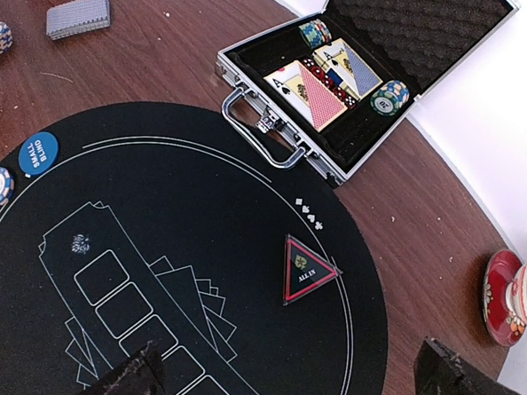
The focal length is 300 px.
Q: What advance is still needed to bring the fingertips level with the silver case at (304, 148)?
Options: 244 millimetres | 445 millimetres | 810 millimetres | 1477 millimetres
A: 244 millimetres
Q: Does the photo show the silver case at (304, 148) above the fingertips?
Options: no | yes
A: yes
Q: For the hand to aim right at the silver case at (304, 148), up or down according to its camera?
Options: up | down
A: up
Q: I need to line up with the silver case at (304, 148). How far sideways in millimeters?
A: Right by 15 millimetres.
